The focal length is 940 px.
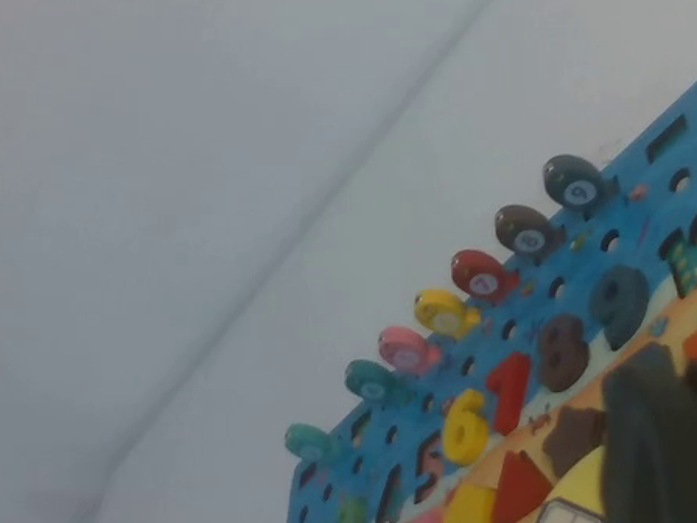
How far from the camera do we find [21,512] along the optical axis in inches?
42.81

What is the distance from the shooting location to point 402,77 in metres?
0.770

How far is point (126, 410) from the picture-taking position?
1.004 m

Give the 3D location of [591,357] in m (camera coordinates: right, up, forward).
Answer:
(0.108, -0.043, 0.424)

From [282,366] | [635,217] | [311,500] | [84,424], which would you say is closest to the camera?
[635,217]

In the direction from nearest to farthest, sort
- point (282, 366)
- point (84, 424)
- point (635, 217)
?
point (635, 217), point (282, 366), point (84, 424)

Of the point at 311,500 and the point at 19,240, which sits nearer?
the point at 311,500

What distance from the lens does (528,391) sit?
0.458 metres

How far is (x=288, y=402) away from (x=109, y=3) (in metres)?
0.342

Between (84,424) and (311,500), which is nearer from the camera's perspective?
(311,500)

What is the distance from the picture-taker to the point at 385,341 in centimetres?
55.7

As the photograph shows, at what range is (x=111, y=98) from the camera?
30.29 inches

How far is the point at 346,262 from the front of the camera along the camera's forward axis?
0.773 metres

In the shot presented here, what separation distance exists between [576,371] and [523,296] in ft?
0.256

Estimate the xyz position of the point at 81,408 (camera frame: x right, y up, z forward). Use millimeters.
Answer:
(-284, -157, 995)

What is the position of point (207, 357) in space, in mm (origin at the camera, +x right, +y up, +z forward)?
(-142, -97, 947)

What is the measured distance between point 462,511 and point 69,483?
2.374 feet

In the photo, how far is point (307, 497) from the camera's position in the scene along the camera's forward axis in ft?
2.106

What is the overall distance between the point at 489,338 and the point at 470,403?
3.9 centimetres

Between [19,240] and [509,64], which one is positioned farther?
[19,240]

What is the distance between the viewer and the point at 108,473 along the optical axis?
104.3cm

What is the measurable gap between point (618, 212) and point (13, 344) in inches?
26.33

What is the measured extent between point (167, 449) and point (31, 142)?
356 mm
